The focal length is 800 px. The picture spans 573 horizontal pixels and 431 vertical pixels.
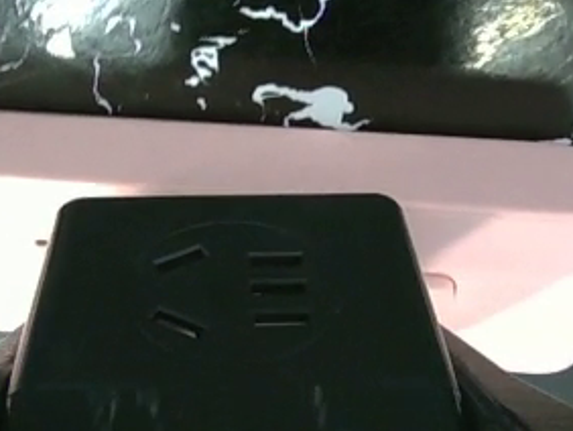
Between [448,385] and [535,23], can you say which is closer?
[448,385]

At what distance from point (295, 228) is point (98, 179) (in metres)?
0.05

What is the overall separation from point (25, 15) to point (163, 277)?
0.245 feet

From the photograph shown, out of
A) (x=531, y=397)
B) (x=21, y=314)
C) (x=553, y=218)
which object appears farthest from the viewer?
(x=21, y=314)

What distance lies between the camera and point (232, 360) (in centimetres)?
10.4

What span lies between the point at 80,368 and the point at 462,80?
9.7cm

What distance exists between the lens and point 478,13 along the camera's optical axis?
0.15 meters

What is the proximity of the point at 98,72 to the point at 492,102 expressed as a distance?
8.1 cm

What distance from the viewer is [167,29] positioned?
0.16m

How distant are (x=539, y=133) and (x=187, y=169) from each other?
73 millimetres

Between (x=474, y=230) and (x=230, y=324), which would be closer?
(x=230, y=324)

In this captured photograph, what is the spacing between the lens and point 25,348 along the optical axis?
0.10 meters

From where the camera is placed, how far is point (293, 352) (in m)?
0.11

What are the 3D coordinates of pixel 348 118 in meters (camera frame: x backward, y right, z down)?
(-0.168, 0.013, -0.020)

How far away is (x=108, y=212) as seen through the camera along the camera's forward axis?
0.12 m

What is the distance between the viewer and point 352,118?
0.550ft

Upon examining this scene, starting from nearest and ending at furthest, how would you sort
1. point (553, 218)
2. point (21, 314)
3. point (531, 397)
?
point (531, 397)
point (553, 218)
point (21, 314)

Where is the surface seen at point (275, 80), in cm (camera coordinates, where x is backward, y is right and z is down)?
(-16.3, -0.2, -2.8)

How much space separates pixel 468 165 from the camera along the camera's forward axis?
158 mm

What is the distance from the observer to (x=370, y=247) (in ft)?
0.39

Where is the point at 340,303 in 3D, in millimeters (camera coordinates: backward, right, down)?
(-111, 7, 12)

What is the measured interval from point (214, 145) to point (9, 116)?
4.5 cm

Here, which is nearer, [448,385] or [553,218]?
[448,385]
